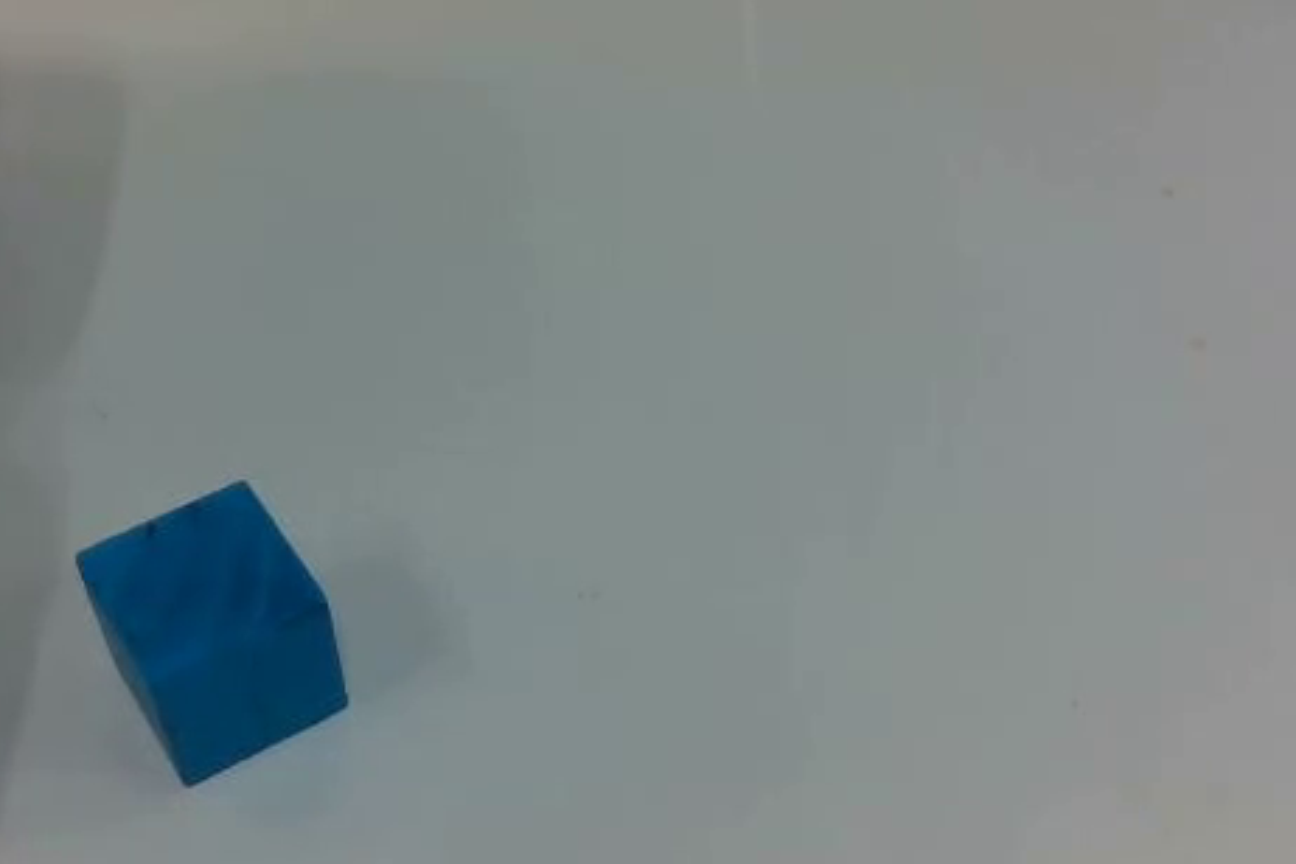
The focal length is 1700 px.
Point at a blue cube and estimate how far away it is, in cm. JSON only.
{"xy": [217, 624], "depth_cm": 42.4}
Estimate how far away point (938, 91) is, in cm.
63.1
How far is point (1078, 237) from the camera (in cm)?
57.8
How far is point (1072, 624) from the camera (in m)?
0.476
